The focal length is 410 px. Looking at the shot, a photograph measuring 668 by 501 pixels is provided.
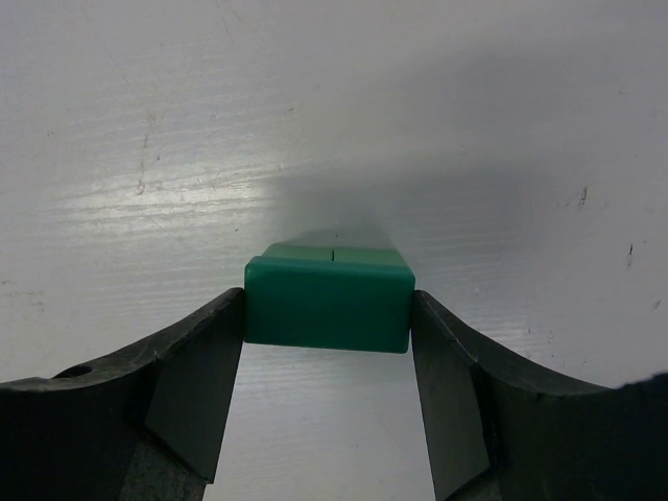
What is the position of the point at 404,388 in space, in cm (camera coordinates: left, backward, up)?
(-3.0, -20.0, -6.9)

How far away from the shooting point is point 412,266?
186 millimetres

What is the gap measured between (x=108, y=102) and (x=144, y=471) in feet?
0.495

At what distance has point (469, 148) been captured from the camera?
176mm

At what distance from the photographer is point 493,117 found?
17.3 centimetres

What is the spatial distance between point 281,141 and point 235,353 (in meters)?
0.089

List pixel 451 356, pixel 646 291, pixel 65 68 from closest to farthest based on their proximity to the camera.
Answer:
1. pixel 451 356
2. pixel 65 68
3. pixel 646 291

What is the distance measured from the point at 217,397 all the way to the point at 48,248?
12.1 cm

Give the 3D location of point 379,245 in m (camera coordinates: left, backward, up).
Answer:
(-0.016, -0.184, 0.001)

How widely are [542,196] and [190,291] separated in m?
0.164

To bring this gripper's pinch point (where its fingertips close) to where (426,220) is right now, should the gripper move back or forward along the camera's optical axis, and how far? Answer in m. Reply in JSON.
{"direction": "forward", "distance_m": 0.033}

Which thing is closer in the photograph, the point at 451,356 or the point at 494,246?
the point at 451,356

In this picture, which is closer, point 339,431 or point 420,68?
point 420,68

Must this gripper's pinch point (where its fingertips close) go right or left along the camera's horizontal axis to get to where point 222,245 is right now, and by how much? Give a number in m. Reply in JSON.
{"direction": "left", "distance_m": 0.048}

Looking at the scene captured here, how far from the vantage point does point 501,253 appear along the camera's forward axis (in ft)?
0.609

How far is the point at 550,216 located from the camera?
7.17 inches

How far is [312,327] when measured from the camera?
147 mm

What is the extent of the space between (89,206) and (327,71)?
119mm

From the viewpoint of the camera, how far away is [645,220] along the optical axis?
0.601 feet

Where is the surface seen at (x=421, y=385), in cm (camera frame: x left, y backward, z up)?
(-2.7, -14.2, -4.8)

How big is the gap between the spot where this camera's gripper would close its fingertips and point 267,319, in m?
0.022

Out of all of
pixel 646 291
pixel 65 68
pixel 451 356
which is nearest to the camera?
pixel 451 356

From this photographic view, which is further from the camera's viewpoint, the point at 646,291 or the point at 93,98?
the point at 646,291

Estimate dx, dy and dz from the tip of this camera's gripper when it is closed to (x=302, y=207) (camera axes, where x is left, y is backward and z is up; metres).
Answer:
(0.012, -0.031, 0.037)

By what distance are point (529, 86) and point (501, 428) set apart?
0.151 metres

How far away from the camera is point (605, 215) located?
7.18 inches

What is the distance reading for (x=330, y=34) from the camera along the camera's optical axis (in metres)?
0.165
